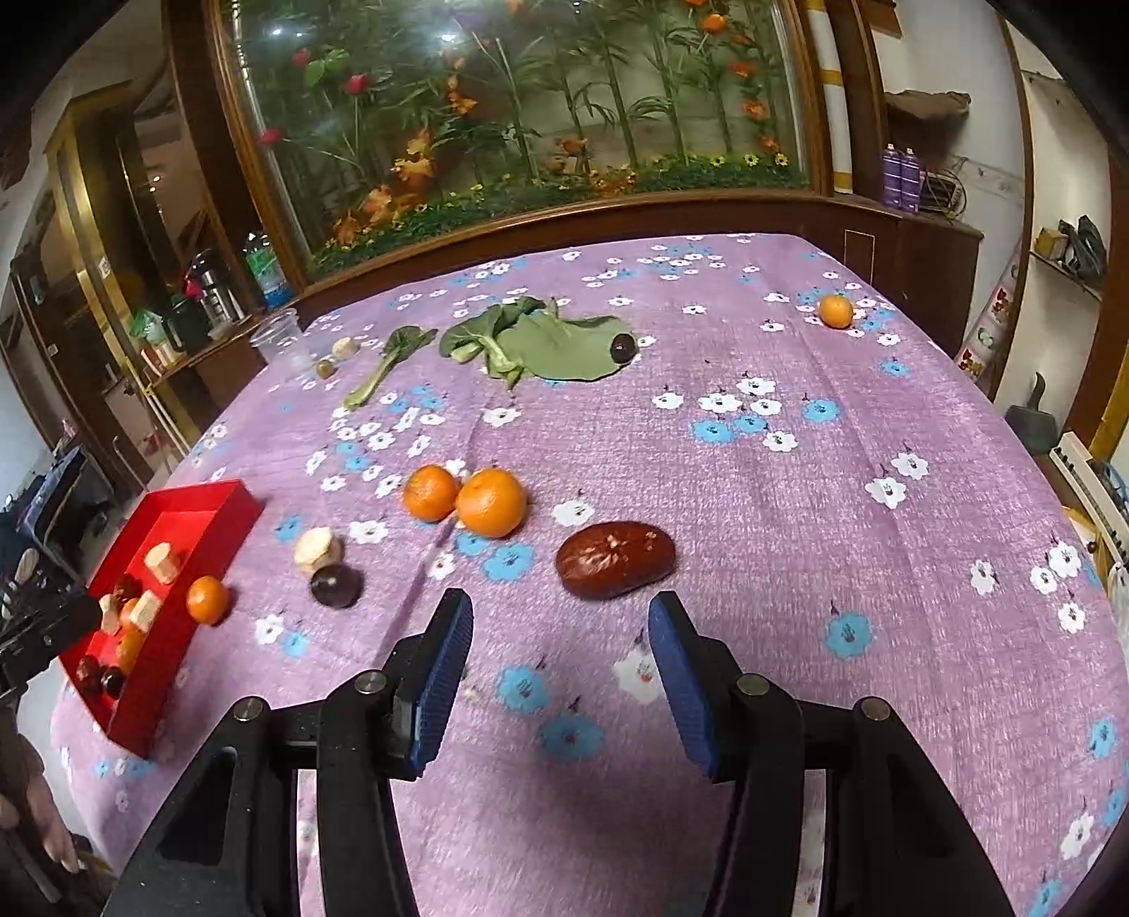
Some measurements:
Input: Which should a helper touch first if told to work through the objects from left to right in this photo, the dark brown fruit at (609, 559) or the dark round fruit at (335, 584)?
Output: The dark round fruit
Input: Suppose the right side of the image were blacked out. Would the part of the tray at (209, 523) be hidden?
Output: No
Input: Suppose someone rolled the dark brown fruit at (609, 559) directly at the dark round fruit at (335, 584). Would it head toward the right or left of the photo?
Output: Left
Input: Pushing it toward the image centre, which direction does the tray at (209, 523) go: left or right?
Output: Right
